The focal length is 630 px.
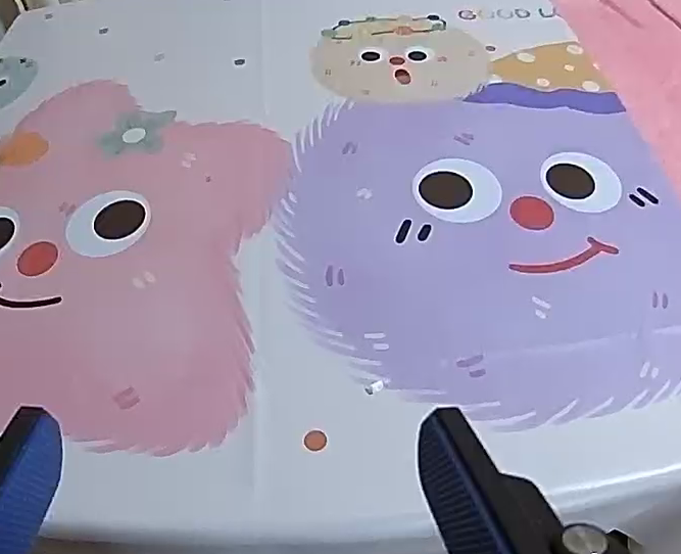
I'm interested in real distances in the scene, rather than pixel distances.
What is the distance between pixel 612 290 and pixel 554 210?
0.268ft

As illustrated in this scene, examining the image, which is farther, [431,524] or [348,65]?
[348,65]

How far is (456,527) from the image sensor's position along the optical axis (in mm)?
100

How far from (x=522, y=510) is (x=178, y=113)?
54.1cm

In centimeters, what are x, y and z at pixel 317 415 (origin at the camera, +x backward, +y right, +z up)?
(-36.6, -1.3, -8.1)

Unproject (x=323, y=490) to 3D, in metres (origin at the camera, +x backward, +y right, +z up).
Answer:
(-0.338, -0.007, -0.118)

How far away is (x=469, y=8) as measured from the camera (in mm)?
667

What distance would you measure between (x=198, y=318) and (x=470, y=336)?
17.8 centimetres

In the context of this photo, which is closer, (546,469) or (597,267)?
(546,469)

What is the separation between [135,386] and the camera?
380mm

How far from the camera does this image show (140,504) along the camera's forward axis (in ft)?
1.089

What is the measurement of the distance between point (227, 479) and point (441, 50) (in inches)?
18.40

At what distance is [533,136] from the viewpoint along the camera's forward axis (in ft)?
1.689

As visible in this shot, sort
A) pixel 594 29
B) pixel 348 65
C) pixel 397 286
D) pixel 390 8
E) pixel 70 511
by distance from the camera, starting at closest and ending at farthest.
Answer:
pixel 70 511
pixel 397 286
pixel 348 65
pixel 390 8
pixel 594 29

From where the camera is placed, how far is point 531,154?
0.501 meters

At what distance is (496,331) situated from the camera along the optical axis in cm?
39.7

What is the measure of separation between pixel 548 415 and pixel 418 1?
517mm

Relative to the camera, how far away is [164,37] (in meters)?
0.668

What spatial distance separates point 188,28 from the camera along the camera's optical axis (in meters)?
0.679

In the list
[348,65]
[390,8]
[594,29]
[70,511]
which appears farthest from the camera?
[594,29]

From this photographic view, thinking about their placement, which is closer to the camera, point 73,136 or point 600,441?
point 600,441

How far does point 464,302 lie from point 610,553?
33.7cm

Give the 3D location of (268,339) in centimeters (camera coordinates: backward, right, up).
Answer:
(-40.1, -4.6, -4.0)
